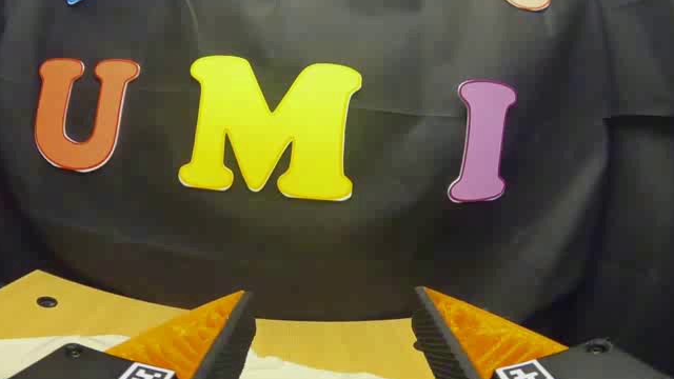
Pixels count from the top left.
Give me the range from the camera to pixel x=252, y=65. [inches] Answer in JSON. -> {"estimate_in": 25.4}
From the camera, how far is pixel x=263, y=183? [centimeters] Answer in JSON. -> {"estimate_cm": 68.0}
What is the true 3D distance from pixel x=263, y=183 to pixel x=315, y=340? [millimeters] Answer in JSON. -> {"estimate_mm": 404}
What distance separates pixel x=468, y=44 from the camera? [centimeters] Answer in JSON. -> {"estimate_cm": 69.3}
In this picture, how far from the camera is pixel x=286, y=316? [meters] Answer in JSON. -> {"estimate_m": 0.761}
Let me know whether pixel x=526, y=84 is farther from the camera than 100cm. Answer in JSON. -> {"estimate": false}
